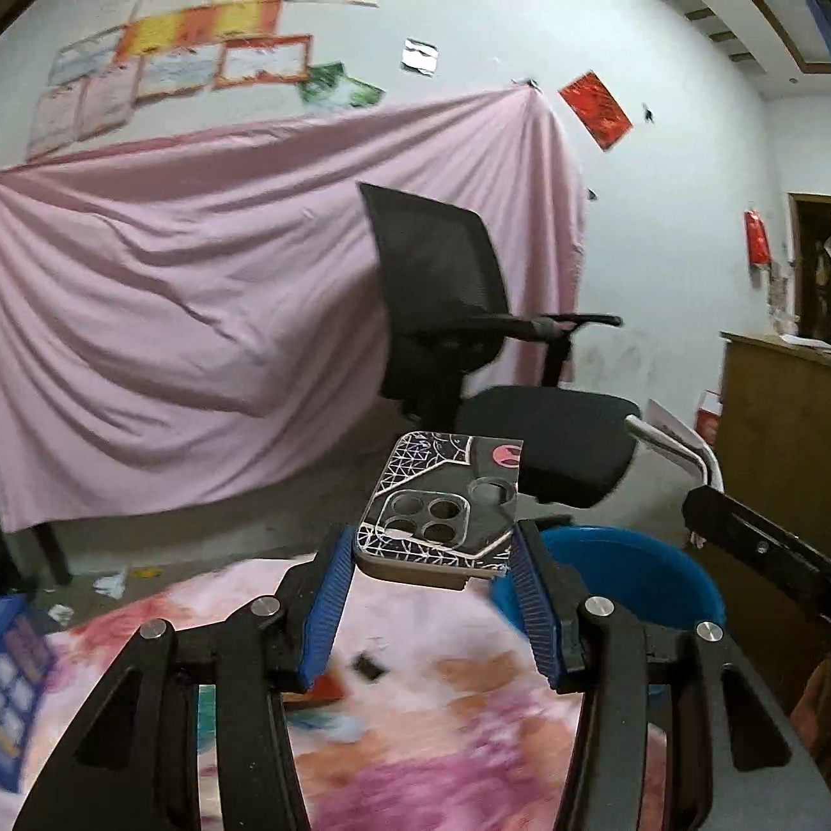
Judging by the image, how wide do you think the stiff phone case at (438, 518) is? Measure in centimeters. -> 4.5 cm
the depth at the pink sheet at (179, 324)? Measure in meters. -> 0.808 m.
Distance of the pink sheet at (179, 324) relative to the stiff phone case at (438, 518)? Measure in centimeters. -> I get 97.5 cm.
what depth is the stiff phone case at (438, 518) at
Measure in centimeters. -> That's 11.5 cm.
